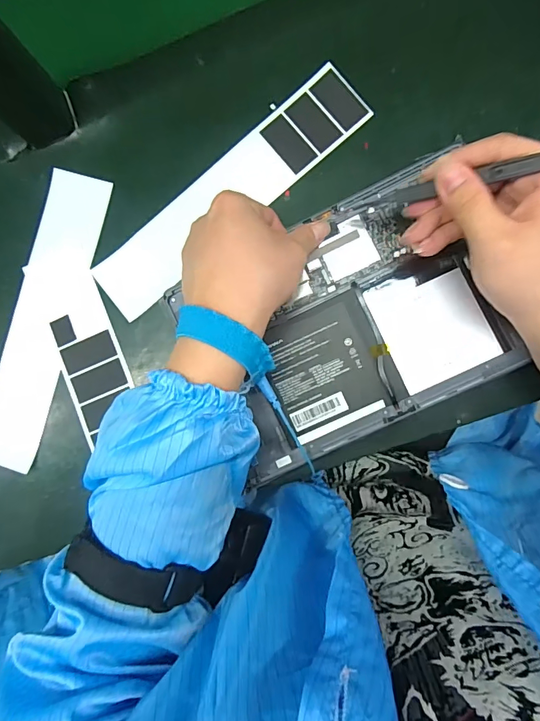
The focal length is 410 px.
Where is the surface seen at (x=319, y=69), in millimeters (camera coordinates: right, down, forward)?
(42, -242, 345)

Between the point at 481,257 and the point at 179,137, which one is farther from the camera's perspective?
the point at 179,137

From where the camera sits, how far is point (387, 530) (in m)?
0.303

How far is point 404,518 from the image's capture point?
0.307 metres

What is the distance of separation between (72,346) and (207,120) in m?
0.228

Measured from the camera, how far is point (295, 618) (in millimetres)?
228

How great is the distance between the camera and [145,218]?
0.362 metres

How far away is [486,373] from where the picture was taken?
11.82 inches

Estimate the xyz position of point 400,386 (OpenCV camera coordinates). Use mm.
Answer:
(98, 20, 309)

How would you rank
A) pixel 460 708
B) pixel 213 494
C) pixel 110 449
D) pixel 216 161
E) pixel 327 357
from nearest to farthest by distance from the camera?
pixel 460 708 < pixel 110 449 < pixel 213 494 < pixel 327 357 < pixel 216 161

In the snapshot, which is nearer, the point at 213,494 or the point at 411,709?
the point at 411,709

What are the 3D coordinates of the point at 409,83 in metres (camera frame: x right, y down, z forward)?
(0.112, -0.222, 0.333)

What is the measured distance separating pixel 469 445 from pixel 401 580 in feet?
0.509

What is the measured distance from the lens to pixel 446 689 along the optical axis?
174mm

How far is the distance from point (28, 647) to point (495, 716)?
0.232 meters

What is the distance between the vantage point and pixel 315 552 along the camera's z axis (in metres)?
0.286

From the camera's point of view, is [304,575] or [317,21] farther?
[317,21]

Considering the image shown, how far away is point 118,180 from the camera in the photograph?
1.201ft

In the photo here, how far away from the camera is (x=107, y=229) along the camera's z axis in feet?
1.203

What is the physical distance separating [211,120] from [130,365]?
0.221 meters

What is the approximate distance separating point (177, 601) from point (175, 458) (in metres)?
0.095

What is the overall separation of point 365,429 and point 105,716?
0.222 meters

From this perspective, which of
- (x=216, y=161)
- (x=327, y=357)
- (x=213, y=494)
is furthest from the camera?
(x=216, y=161)
